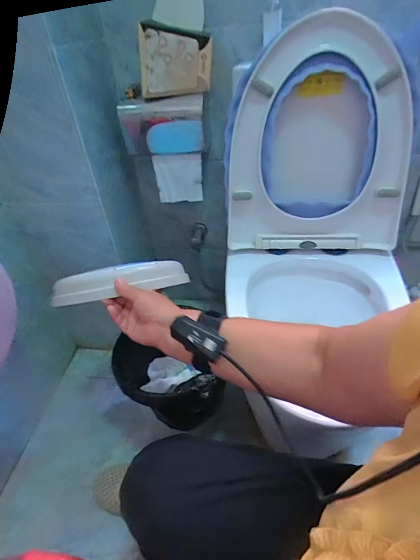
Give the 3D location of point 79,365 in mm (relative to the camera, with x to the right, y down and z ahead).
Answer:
(-436, 287, 1093)

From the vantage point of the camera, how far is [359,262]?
2.538 ft

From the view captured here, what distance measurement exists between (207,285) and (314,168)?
0.537 metres

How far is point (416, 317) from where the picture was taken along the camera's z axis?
0.216 metres

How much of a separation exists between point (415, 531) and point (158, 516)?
297mm

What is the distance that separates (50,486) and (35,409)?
204 mm

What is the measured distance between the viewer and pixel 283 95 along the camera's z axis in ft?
2.266

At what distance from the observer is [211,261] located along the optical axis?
1.183 m

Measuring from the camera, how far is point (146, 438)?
0.873 meters

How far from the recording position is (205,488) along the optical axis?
0.373 m

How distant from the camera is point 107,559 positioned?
0.693 m

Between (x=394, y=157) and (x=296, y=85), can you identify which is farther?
(x=394, y=157)

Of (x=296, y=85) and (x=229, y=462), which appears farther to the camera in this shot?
(x=296, y=85)

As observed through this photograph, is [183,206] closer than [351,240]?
No

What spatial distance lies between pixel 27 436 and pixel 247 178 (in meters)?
0.867

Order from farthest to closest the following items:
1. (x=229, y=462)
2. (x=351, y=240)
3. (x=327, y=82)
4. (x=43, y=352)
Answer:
(x=43, y=352), (x=351, y=240), (x=327, y=82), (x=229, y=462)

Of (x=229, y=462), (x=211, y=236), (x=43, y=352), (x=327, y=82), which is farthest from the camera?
(x=211, y=236)

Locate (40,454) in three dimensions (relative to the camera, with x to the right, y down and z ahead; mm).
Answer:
(-459, 474, 889)

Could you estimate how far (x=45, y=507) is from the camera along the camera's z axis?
0.789 metres

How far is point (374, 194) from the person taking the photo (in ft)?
2.334

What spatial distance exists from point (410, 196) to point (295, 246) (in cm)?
39.8

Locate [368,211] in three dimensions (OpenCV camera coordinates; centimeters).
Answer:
(34.8, -15.1, 71.7)

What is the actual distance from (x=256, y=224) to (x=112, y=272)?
0.385m
